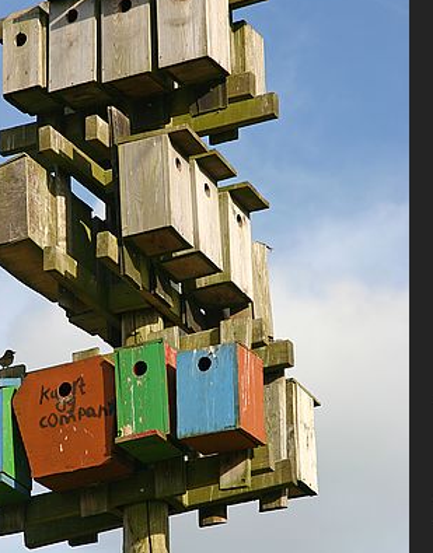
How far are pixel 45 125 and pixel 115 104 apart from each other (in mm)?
450

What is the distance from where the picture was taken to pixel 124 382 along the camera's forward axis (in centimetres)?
1103

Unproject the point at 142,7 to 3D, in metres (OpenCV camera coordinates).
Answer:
(-0.42, -1.51, 11.90)

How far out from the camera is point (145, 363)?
36.2 ft

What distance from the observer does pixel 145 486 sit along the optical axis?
1109 centimetres

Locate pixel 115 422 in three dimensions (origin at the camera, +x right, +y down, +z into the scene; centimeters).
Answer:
(-53, 76, 1103)

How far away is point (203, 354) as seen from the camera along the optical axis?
11014 mm

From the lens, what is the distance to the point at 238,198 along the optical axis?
12140 millimetres

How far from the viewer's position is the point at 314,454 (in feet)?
38.7

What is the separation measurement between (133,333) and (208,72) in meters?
1.53

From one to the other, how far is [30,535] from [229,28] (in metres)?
3.08

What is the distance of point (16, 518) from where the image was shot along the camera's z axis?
11.5m

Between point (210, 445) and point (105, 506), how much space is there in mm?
703

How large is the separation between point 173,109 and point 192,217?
0.86 metres

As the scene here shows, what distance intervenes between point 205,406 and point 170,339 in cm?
58

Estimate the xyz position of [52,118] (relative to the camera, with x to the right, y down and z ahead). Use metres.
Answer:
(-0.94, -0.91, 12.18)

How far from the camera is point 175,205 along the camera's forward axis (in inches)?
444

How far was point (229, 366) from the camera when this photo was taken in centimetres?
1095
